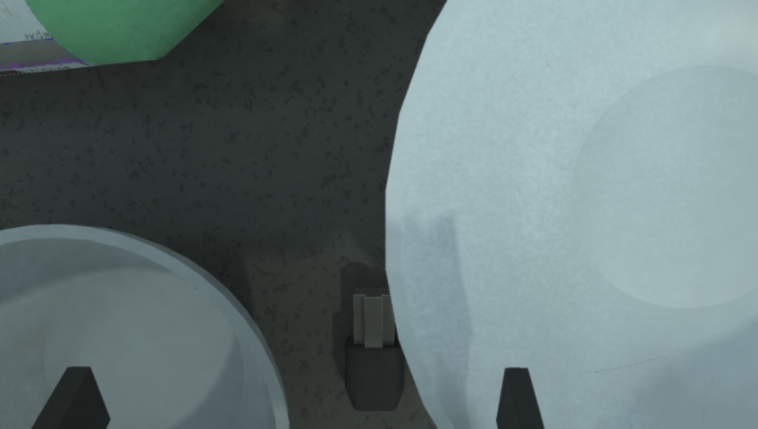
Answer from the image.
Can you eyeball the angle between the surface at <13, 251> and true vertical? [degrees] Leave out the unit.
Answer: 21
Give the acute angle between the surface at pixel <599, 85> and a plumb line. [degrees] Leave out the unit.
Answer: 79
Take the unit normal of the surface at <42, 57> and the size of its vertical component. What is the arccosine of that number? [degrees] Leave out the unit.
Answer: 73
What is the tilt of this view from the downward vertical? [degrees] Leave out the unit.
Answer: 11
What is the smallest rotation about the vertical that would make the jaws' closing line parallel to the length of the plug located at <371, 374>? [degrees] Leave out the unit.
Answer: 89
